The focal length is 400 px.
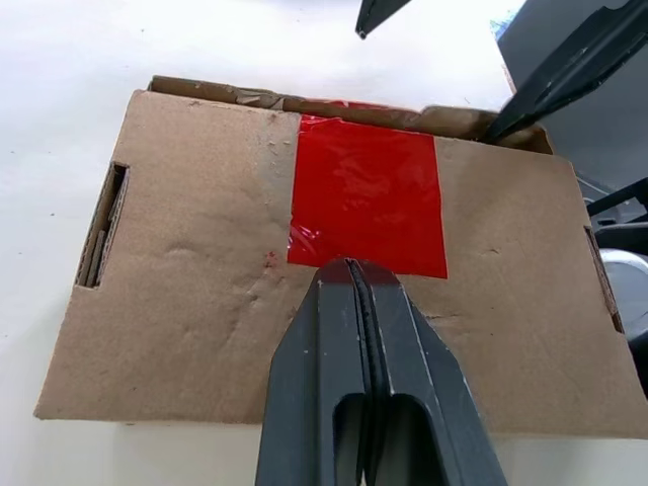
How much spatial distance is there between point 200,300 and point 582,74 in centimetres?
13.1

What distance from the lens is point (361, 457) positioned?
0.200 ft

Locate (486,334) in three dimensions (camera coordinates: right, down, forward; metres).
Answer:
(0.043, 0.023, 0.104)

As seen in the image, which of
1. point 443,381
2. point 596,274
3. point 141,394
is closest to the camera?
point 443,381

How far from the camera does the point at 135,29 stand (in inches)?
7.60

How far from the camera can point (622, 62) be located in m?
0.121

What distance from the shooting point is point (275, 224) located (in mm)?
107

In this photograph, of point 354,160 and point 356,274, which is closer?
point 356,274

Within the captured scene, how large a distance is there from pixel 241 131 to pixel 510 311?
0.298 ft

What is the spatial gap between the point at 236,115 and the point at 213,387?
7.6 centimetres

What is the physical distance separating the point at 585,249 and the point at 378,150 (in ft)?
0.228

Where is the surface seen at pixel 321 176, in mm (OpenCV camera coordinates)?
(0, -20, 116)

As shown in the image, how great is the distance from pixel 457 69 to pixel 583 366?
0.173 meters

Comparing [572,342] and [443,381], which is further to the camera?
[572,342]

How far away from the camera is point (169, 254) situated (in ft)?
0.321

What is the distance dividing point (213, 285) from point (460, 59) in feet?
0.656

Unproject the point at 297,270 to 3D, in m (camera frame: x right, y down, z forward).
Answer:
(-0.006, 0.007, 0.103)

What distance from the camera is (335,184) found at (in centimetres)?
11.5

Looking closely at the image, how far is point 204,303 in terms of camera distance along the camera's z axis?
0.310ft

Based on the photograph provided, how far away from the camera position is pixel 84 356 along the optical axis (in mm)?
84

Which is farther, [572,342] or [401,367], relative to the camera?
[572,342]

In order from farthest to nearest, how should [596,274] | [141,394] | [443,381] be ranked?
[596,274] > [141,394] > [443,381]

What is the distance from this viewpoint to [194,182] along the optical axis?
10.7 cm
